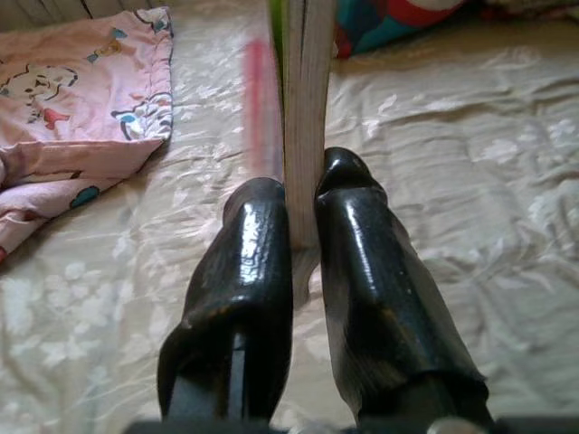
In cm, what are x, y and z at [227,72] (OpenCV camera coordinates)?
(-14.5, -34.2, 88.8)

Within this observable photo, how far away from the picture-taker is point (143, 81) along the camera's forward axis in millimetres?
863

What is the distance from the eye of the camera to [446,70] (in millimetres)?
789

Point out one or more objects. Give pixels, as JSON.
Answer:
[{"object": "book", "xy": [302, 108]}]

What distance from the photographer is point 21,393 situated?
40.1 centimetres

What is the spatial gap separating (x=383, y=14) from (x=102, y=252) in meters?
0.748

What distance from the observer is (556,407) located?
342 mm

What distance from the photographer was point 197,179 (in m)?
0.637

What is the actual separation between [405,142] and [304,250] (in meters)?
0.617

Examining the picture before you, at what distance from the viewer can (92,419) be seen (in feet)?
1.241

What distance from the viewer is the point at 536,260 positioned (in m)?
0.448

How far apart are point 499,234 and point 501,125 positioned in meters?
0.274

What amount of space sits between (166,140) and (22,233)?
0.945 ft

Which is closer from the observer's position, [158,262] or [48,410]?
[48,410]

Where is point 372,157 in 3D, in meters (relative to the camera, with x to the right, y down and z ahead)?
(0.147, -0.094, 0.625)

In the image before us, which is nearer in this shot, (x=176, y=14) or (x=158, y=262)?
(x=158, y=262)

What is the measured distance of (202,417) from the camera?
62 mm

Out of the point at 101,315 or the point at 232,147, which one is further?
the point at 232,147
